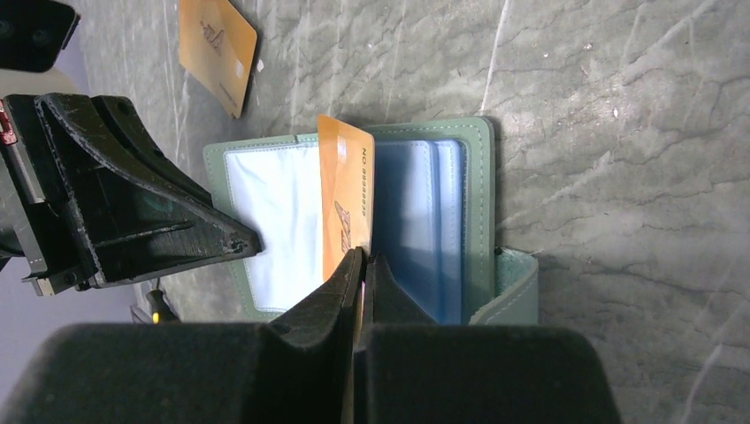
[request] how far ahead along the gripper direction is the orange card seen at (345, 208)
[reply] It's 1.7 centimetres.
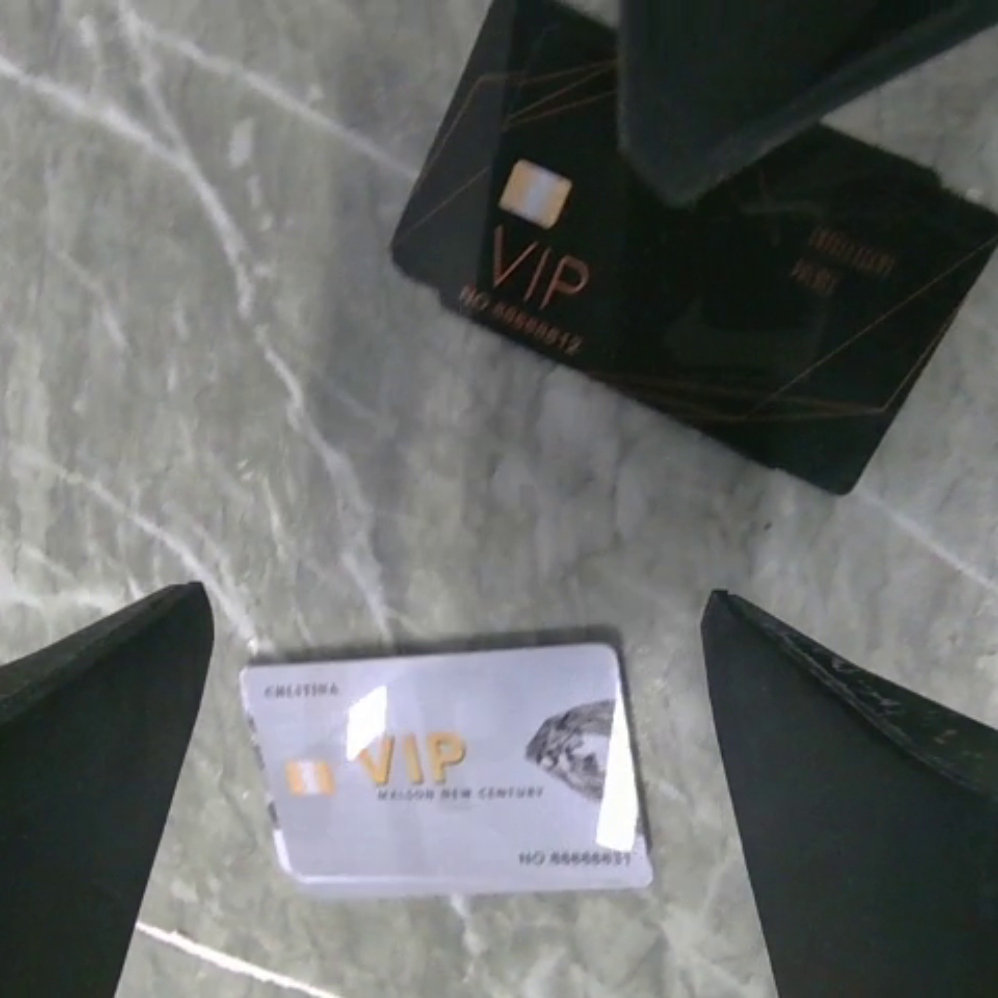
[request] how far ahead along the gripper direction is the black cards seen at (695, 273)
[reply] It's 5.4 centimetres.
